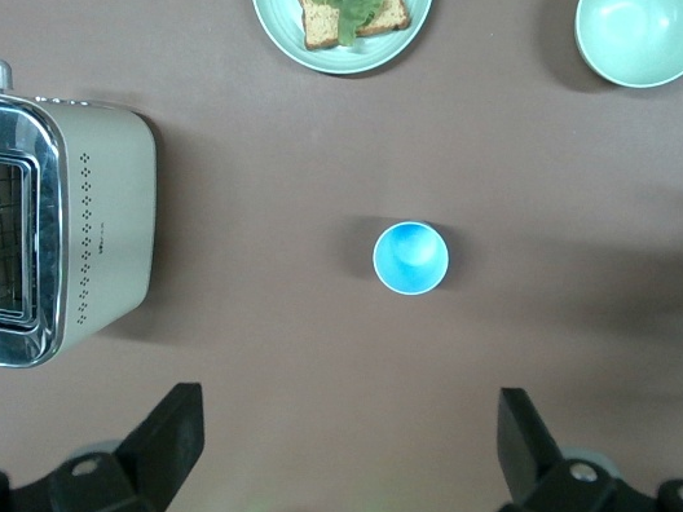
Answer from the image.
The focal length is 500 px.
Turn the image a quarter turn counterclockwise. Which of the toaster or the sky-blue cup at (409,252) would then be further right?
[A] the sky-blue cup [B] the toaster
A

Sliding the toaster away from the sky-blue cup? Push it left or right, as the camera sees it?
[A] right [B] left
B

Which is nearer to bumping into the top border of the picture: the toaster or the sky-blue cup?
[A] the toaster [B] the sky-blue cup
A

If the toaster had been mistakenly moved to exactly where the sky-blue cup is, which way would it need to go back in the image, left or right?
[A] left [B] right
A

